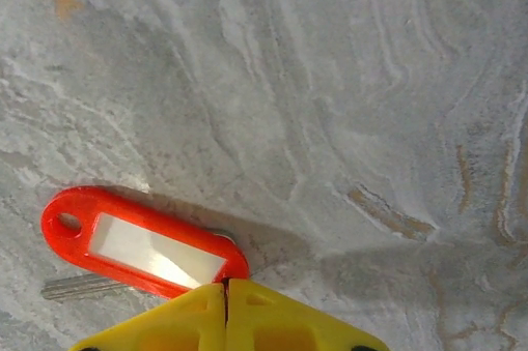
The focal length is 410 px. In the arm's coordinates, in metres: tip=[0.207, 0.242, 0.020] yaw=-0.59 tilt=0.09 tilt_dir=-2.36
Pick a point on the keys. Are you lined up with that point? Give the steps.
Keys: at (137, 247)
Where the gripper would land: (225, 283)
Gap right in the picture ≈ -0.021 m
Gap up in the picture ≈ 0.011 m
Picture right, in the arm's axes = (cos(yaw), sin(yaw)) = (cos(-0.59), sin(-0.59)) = (0.831, -0.556)
Picture up, in the arm's axes = (-sin(yaw), cos(yaw)) = (0.556, 0.831)
Move = gap right × picture right + gap up × picture up = -0.021 × (0.831, -0.556) + 0.011 × (0.556, 0.831) = (-0.011, 0.021) m
Goal = tip + move = (0.207, 0.242) + (-0.011, 0.021) = (0.196, 0.263) m
Distance to move = √((-0.011)² + 0.021²) = 0.024 m
Lined up (within 0.02 m)? 0.024 ≥ 0.02, so no
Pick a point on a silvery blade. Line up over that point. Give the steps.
Silvery blade: at (80, 288)
Where the gripper would land: (225, 283)
Gap right in the picture ≈ -0.038 m
Gap up in the picture ≈ -0.005 m
Picture right, in the arm's axes = (cos(yaw), sin(yaw)) = (cos(-0.59), sin(-0.59)) = (0.831, -0.556)
Picture up, in the arm's axes = (-sin(yaw), cos(yaw)) = (0.556, 0.831)
Move = gap right × picture right + gap up × picture up = -0.038 × (0.831, -0.556) + (-0.005) × (0.556, 0.831) = (-0.034, 0.017) m
Goal = tip + move = (0.207, 0.242) + (-0.034, 0.017) = (0.173, 0.259) m
Distance to move = √((-0.034)² + 0.017²) = 0.038 m
Lined up already (within 0.02 m)? 0.038 ≥ 0.02, so no
